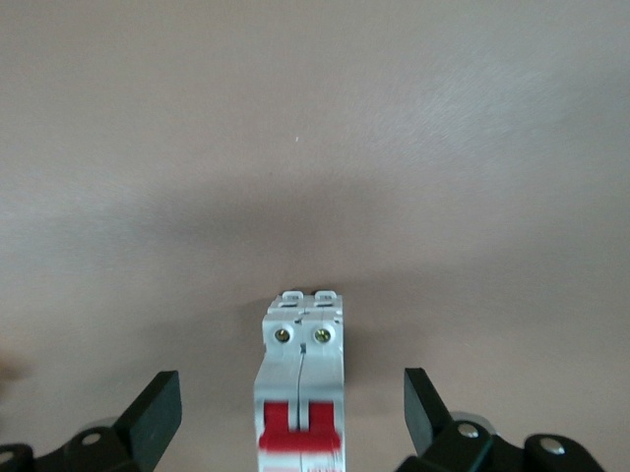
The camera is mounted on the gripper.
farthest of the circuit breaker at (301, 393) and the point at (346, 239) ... point at (346, 239)
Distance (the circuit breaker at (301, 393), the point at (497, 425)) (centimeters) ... 14.0
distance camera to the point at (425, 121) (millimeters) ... 194
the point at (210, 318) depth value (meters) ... 0.221
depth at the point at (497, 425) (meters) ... 0.224
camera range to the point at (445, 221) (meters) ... 0.203
